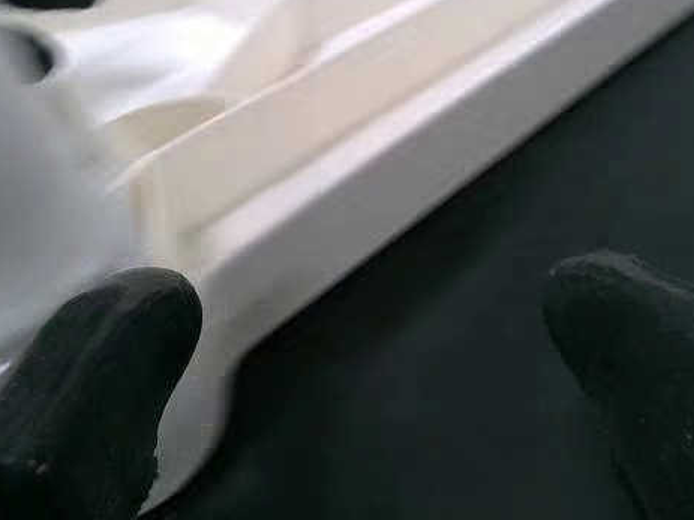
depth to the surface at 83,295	79 mm
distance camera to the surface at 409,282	167 mm
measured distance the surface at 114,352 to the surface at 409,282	106 mm
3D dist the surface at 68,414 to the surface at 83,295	21 mm
